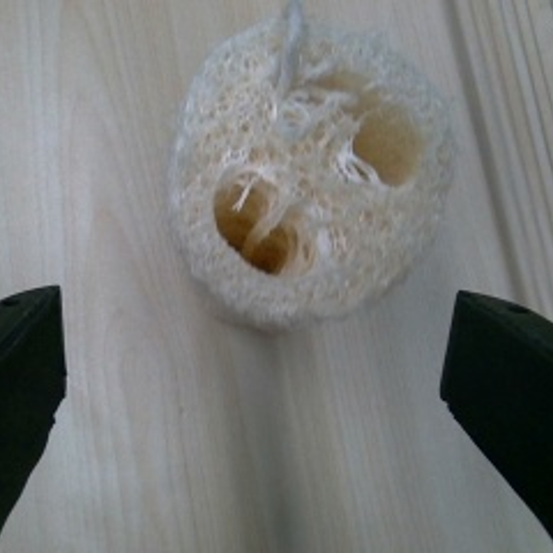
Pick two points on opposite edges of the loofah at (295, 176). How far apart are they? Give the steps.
Physical size ≈ 6.0 cm
Edges: (206, 284), (396, 55)
Size in pixels = sqrt((396 - 206)^2 + (284 - 55)^2) = 298 px
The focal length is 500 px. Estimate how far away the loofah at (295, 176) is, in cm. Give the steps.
Distance from the camera = focal length * physical size / size in pixels = 500 * 6.0 / 298 = 10.1 cm
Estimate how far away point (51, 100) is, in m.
0.188
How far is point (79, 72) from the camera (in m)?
0.189
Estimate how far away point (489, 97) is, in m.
0.180
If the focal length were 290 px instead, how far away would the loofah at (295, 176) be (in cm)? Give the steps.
Distance from the camera = focal length * physical size / size in pixels = 290 * 6.0 / 298 = 5.8 cm
